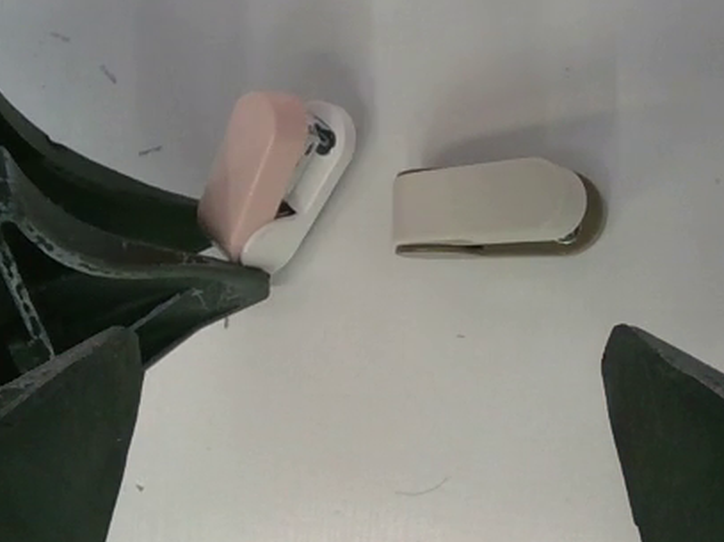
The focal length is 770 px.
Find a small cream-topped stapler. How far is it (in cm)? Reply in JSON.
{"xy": [516, 207], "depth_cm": 21.7}
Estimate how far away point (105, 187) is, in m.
0.24
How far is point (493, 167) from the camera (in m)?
0.22
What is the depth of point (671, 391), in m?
0.12
